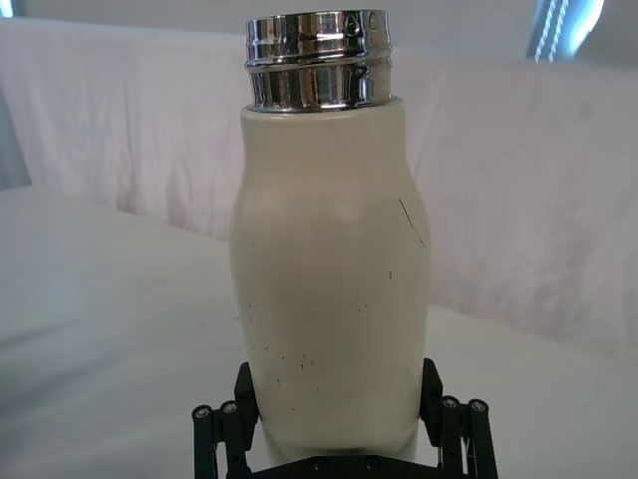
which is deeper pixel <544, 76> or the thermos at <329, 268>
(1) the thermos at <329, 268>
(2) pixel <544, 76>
2

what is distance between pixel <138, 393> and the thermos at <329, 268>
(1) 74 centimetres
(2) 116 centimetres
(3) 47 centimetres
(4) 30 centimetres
4

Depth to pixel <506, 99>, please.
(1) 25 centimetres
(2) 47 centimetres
2

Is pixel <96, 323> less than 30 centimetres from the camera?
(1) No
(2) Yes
1

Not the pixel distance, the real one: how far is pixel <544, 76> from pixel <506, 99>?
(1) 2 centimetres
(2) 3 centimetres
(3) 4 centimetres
3

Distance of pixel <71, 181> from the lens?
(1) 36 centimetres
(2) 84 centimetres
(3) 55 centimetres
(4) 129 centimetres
2

